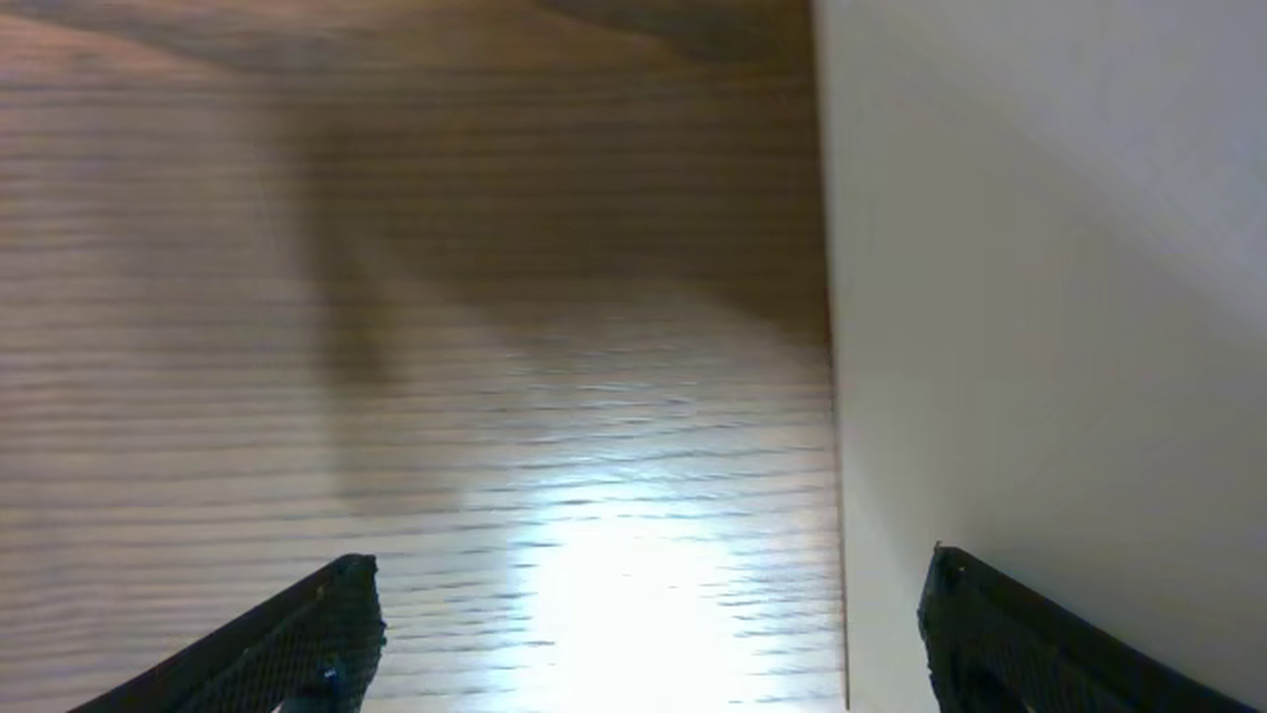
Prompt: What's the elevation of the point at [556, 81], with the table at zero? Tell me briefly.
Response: It's 0.0 centimeters up.

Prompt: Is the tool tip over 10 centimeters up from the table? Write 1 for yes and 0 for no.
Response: 0

